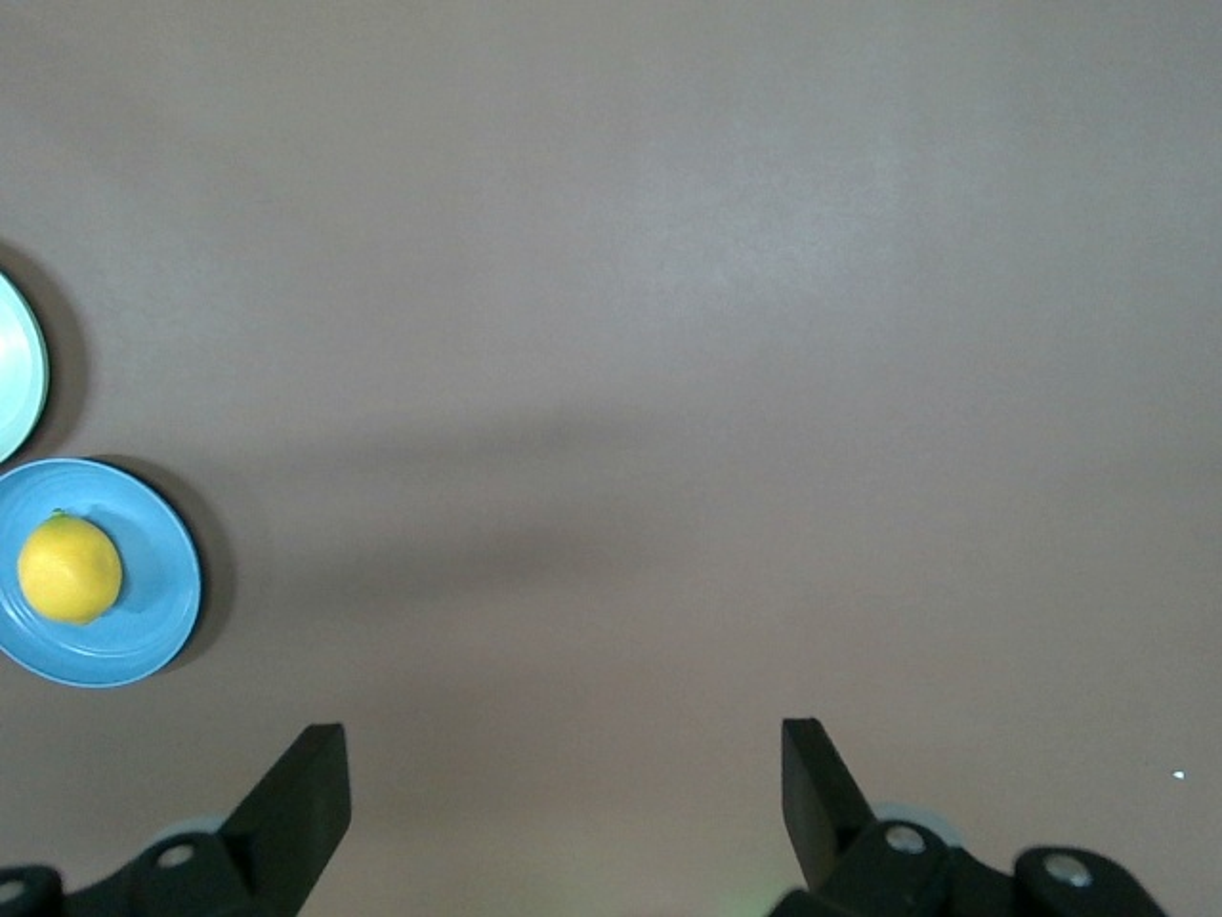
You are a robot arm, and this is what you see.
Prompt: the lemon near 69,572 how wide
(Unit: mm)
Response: 79 millimeters

